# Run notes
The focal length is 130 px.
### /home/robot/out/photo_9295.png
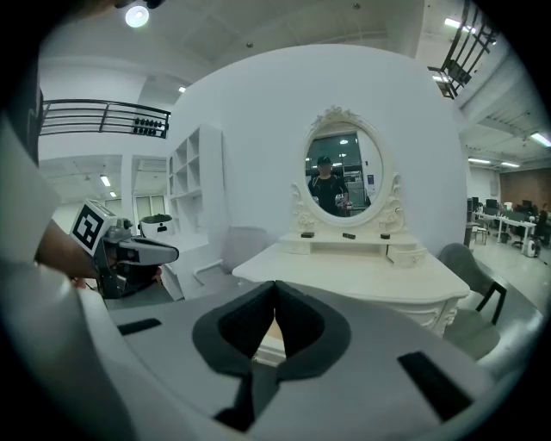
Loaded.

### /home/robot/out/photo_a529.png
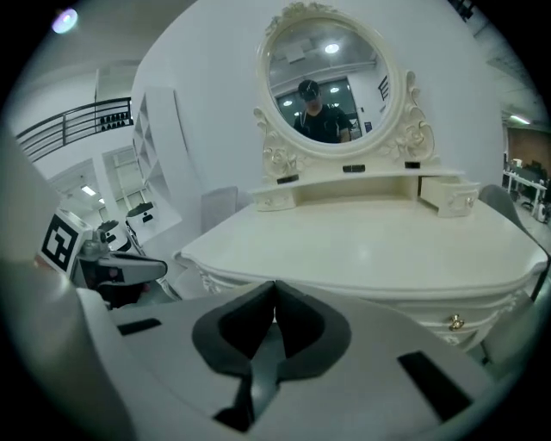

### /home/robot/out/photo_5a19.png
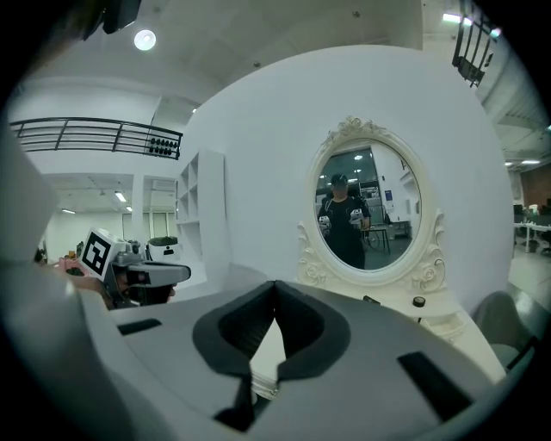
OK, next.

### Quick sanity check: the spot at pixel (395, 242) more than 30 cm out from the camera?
Yes.

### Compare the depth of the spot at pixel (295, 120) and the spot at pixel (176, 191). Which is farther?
The spot at pixel (176, 191).

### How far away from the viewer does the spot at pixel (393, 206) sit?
Approximately 41.1 cm.

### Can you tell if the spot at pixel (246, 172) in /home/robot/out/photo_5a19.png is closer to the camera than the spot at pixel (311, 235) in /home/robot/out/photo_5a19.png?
No.

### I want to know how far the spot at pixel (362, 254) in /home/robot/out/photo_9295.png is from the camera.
Approximately 60.5 cm.

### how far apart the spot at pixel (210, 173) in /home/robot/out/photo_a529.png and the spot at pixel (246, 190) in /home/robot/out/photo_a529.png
Approximately 33.9 cm.

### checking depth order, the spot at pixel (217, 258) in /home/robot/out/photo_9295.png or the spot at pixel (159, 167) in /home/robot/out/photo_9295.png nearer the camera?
The spot at pixel (217, 258) in /home/robot/out/photo_9295.png.

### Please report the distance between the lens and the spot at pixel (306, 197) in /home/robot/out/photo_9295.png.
Approximately 76.2 cm.

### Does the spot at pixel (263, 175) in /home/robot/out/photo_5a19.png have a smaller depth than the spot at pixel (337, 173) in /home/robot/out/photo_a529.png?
No.

